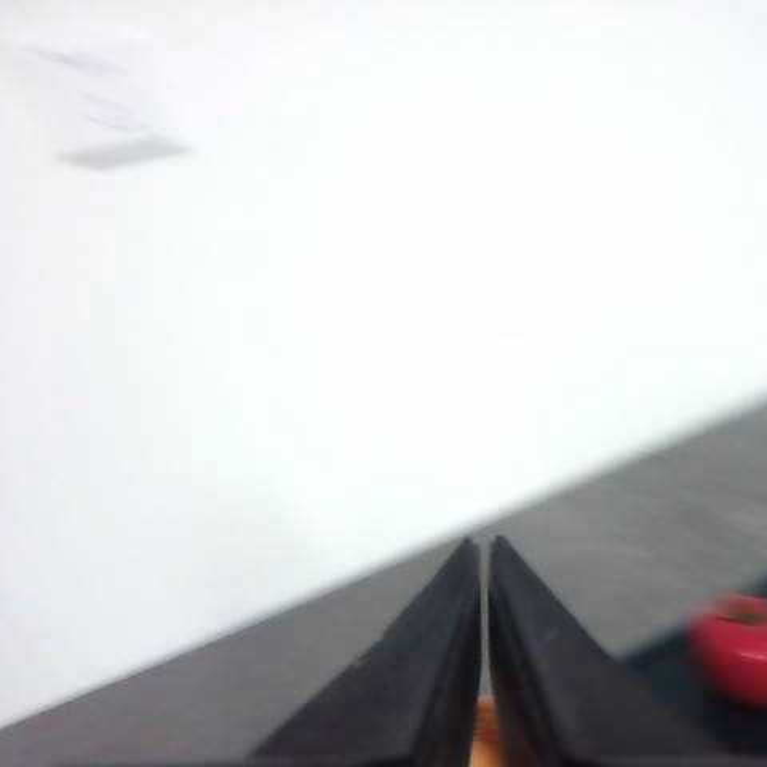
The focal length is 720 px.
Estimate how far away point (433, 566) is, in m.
0.813
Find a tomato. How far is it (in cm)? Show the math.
Position in the image: (751, 647)
Endpoints: (752, 596), (752, 705)
Size in the image = 705 − 596 = 109 px
Physical size ≈ 8.2 cm
Depth = focal length × physical size ÷ size in the image = 720 × 8.2 ÷ 109 = 54.2 cm
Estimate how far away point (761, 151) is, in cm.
93.9
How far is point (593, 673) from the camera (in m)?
0.080
